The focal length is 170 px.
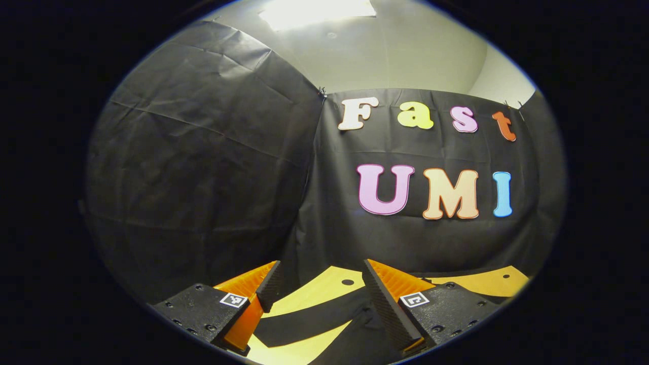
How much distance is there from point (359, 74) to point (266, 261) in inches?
58.47

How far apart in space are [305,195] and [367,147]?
48.1 cm

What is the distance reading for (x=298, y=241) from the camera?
906 millimetres

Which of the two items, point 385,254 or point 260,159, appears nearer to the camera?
point 260,159

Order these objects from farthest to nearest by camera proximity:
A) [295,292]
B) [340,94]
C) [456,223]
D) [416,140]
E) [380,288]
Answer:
[340,94] > [416,140] > [456,223] > [295,292] > [380,288]

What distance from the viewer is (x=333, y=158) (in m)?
0.946

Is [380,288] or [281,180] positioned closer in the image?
[380,288]

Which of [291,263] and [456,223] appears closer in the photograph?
[456,223]

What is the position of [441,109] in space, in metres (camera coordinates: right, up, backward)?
(0.756, 0.551, -0.723)

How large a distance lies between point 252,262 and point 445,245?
96.3 cm

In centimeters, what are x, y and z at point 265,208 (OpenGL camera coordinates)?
(-25.9, -11.8, -65.6)

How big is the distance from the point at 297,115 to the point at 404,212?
826mm

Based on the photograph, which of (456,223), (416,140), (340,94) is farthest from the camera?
(340,94)

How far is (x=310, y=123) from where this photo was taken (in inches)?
36.32

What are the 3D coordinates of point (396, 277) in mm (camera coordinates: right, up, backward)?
(52, -76, -90)

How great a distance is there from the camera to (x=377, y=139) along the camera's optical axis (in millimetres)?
863

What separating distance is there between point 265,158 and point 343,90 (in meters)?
0.901

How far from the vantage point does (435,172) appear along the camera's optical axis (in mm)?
715

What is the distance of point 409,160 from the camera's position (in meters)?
0.779

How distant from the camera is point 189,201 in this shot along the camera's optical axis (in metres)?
0.358

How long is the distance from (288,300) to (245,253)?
0.293 m

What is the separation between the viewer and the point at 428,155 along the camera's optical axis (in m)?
0.741

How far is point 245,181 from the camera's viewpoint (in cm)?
56.4
